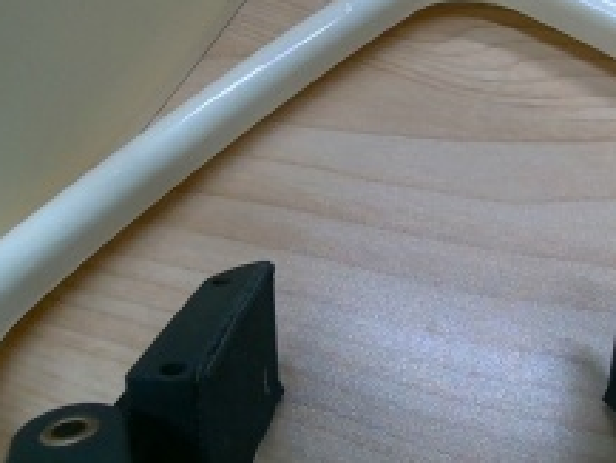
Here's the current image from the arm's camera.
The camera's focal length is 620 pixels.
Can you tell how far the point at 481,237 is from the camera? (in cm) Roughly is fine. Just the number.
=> 12
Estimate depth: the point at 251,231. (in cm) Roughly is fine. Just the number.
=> 13
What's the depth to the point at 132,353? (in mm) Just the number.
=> 115
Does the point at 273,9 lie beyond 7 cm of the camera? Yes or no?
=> Yes
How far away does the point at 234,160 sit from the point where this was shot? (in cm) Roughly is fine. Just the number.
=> 14
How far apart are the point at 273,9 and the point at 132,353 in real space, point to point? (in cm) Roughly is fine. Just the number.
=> 10
